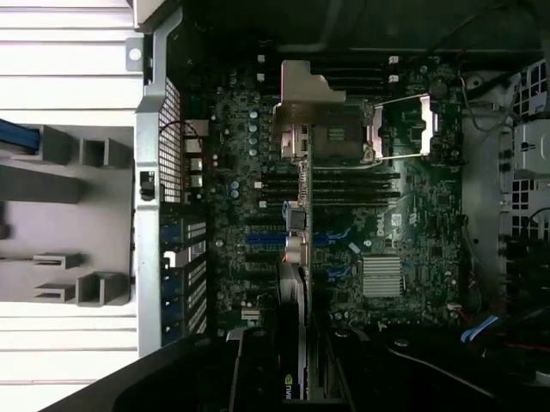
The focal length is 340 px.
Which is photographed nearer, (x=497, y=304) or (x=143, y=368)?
(x=143, y=368)

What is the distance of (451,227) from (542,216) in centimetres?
8.5

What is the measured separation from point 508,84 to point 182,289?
42.2cm

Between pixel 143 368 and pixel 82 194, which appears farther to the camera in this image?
pixel 82 194

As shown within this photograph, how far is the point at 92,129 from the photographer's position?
393 mm

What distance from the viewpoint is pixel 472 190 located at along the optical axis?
39.3 centimetres

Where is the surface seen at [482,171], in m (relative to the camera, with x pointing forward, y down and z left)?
(0.393, -0.046, -0.244)

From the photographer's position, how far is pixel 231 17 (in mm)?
307

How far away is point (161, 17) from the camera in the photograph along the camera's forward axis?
0.24 m

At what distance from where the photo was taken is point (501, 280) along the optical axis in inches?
15.26

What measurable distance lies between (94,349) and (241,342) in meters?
0.38

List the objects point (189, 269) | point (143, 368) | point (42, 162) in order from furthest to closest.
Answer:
point (42, 162) → point (189, 269) → point (143, 368)

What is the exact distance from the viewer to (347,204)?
376 mm

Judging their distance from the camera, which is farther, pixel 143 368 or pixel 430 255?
pixel 430 255

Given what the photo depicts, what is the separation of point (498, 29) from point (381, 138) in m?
0.15

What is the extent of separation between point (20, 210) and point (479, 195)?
536mm

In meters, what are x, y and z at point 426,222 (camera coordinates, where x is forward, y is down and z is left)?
(0.378, 0.014, -0.171)

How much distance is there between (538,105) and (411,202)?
0.16m

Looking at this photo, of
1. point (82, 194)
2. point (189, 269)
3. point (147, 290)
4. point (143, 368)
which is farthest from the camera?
point (82, 194)

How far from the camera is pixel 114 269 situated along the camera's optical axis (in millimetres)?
390

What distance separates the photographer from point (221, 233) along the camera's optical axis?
1.240 feet

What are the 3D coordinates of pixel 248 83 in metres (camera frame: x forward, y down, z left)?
(0.374, -0.140, 0.028)

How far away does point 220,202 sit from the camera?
0.38 metres
